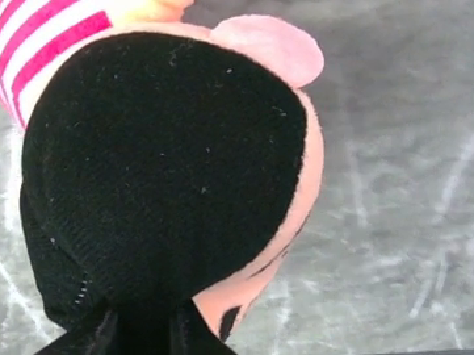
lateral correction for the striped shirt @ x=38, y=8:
Left.
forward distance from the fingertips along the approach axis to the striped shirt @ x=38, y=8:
3 inches.
